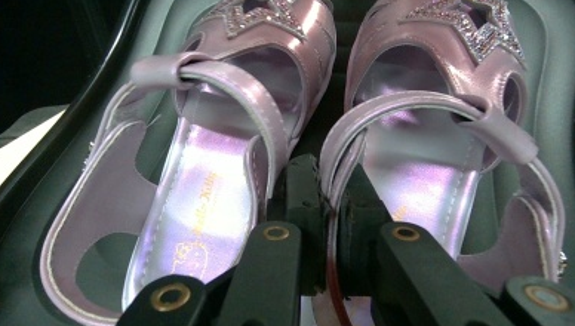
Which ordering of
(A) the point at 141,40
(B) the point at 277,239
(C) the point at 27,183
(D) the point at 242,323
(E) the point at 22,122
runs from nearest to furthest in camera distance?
1. (D) the point at 242,323
2. (B) the point at 277,239
3. (C) the point at 27,183
4. (A) the point at 141,40
5. (E) the point at 22,122

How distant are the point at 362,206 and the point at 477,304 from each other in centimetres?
3.2

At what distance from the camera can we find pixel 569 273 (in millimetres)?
122

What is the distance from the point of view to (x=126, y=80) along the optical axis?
0.20 meters

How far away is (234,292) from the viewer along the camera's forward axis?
2.18 inches

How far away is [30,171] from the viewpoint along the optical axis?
16.3 centimetres

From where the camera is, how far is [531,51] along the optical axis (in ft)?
0.54

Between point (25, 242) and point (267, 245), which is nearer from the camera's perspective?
point (267, 245)

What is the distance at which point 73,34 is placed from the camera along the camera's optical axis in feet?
4.51

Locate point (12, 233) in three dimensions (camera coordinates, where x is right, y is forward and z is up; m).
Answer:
(-0.131, 0.155, -0.034)

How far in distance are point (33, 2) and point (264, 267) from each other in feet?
5.44

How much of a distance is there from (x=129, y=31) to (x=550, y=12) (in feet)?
0.79

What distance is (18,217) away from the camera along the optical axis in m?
0.16

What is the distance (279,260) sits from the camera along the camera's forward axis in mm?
63

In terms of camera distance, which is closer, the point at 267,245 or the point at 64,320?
the point at 267,245

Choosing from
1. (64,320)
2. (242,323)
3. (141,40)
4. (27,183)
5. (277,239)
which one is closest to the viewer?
(242,323)

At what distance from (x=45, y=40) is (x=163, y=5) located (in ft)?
4.81

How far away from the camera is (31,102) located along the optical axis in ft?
4.39

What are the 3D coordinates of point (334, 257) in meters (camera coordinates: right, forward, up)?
(0.012, 0.085, -0.025)

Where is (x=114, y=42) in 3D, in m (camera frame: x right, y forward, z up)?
(-0.105, 0.195, 0.073)

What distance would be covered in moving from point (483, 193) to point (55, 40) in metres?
1.67

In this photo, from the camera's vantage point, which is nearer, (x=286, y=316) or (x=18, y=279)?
(x=286, y=316)

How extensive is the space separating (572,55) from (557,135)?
47 mm
